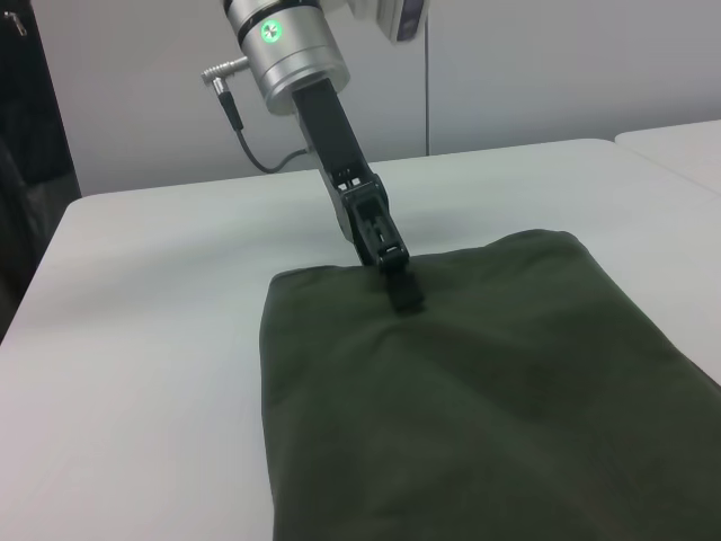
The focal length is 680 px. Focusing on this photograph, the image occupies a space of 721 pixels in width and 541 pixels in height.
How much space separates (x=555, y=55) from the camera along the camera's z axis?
0.788 metres

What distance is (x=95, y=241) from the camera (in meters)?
0.597

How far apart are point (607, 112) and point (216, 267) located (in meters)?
0.537

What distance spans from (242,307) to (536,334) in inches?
7.95

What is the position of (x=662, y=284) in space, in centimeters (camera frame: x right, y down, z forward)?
(20.4, 0.8, 47.6)

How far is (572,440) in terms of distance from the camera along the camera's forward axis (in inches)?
13.08

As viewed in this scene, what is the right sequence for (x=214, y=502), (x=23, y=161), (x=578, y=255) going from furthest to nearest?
(x=23, y=161)
(x=578, y=255)
(x=214, y=502)

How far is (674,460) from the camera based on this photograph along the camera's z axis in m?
0.317

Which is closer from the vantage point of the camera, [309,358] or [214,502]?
[214,502]

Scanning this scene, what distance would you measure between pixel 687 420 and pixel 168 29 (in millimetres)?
599

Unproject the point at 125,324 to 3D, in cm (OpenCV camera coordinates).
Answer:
(-16.4, 3.5, 46.7)

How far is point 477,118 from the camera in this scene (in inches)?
31.80

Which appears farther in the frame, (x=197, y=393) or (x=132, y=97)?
(x=132, y=97)

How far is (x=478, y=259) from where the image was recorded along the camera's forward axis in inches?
19.78

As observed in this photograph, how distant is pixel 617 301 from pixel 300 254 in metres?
0.247

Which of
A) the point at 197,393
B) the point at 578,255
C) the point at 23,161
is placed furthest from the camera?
the point at 23,161

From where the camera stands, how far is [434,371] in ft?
1.265

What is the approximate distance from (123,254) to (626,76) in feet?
1.982

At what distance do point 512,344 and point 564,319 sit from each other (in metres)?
0.044

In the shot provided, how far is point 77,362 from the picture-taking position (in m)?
0.428

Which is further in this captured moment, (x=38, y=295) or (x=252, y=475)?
(x=38, y=295)

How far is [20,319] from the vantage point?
48.0 cm

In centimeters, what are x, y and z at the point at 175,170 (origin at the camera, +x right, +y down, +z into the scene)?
(-21.4, -11.3, 76.4)
